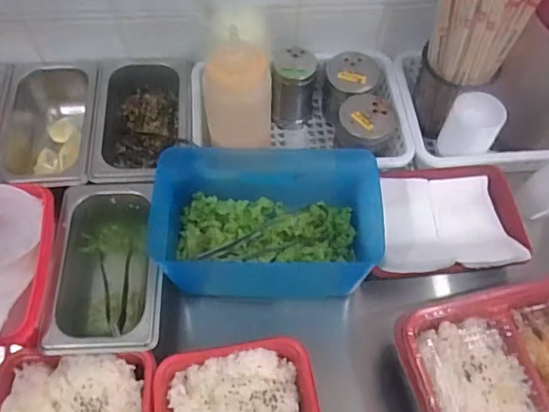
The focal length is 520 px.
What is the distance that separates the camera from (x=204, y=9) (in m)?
0.574

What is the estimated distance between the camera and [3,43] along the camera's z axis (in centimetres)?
60.0

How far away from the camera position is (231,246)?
56.5cm

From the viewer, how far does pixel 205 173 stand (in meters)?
0.551

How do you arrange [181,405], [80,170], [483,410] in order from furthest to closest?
[80,170] → [181,405] → [483,410]

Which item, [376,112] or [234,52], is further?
[376,112]

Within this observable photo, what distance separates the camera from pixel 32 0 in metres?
0.565

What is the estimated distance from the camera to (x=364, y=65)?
2.002 ft

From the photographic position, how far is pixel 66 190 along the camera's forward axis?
0.547m

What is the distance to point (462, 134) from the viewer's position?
1.934 feet

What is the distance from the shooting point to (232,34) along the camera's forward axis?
454mm

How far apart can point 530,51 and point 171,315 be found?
0.485 m

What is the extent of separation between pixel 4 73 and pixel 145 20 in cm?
18.4

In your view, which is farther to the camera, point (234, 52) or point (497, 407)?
point (234, 52)

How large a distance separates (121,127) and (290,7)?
0.247 meters

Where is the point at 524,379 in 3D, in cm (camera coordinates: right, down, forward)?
(20.8, 14.4, 42.7)

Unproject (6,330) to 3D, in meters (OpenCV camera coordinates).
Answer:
(-0.227, 0.105, 0.441)

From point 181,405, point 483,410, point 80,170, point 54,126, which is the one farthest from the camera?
point 54,126

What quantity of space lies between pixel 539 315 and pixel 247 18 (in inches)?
15.42

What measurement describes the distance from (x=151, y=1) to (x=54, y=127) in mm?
192

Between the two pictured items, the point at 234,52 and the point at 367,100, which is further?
the point at 367,100

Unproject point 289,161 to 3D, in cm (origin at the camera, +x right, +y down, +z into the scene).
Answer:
(1.7, -4.7, 55.5)

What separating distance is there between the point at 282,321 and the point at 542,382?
0.910 ft
